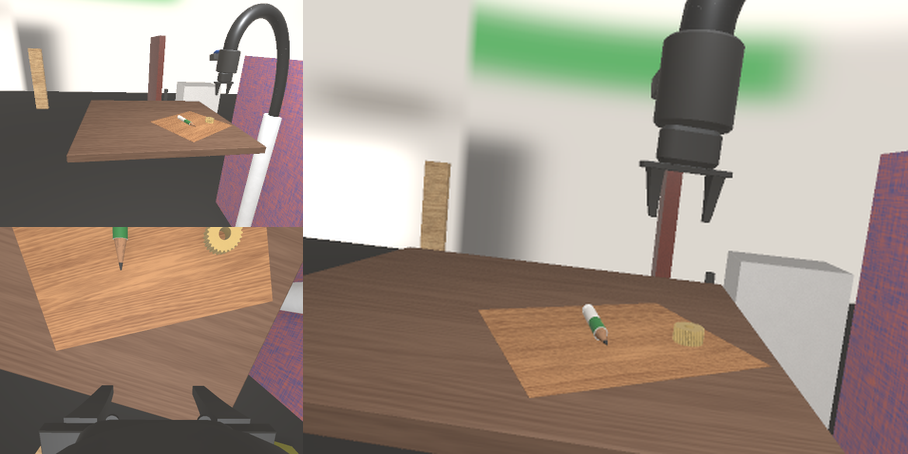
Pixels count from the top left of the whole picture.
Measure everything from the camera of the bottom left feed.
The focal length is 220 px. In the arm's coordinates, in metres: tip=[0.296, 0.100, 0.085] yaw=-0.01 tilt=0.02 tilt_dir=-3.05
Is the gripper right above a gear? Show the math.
Gear: pixel (229, 231)
Going straight down, the gripper lands at: (150, 334)
Error right in the image ≈ 0.087 m
Error up in the image ≈ 0.121 m
Image right, in the arm's axes = (cos(yaw), sin(yaw)) = (cos(-0.01), sin(-0.01)) = (1.000, -0.010)
Image up, in the arm's axes = (-sin(yaw), cos(yaw)) = (0.010, 1.000)
Move = error right × image right + error up × image up = 0.087 × (1.000, -0.010) + 0.121 × (0.010, 1.000) = (0.088, 0.120) m
Target = tip + move = (0.296, 0.100) + (0.088, 0.120) = (0.384, 0.220) m
Distance to move = √(0.088² + 0.120²) = 0.149 m
Lined up (within 0.02 m)? 0.149 ≥ 0.02, so no
